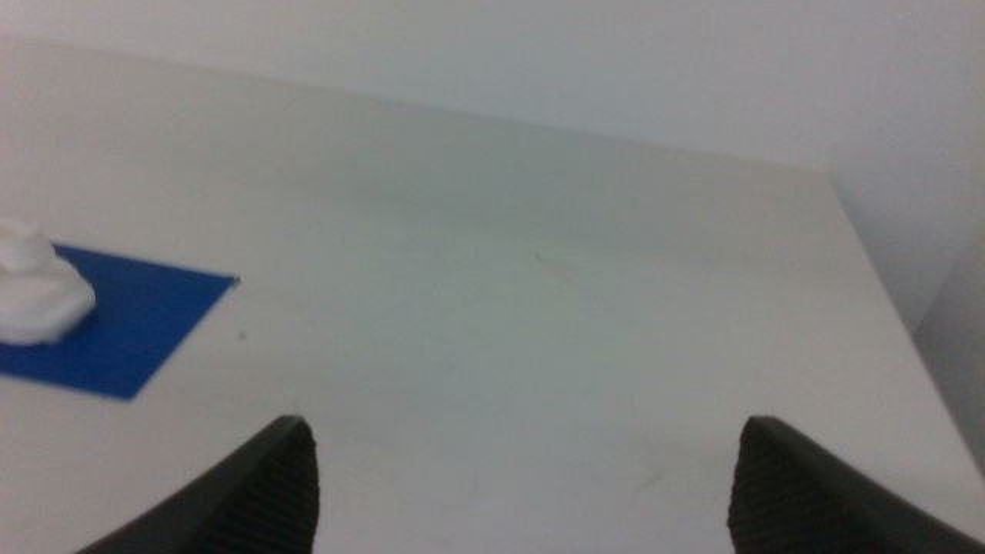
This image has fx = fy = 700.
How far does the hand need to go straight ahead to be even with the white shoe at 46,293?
about 21.2 cm
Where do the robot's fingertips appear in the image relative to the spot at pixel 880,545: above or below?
above
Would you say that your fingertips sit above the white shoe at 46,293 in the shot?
no
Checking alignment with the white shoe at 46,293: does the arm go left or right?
left
